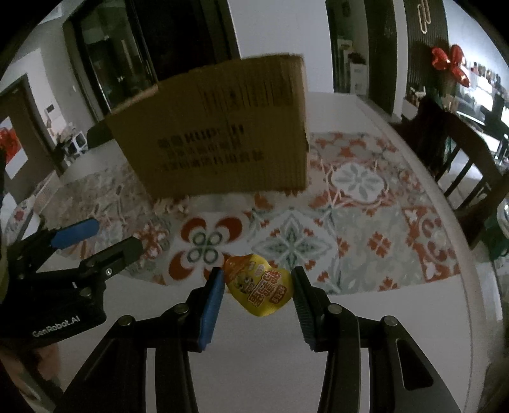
In reality, the yellow snack pouch is 28 mm wide.
Depth-wise, of the yellow snack pouch and the brown cardboard box, the nearer is the yellow snack pouch.
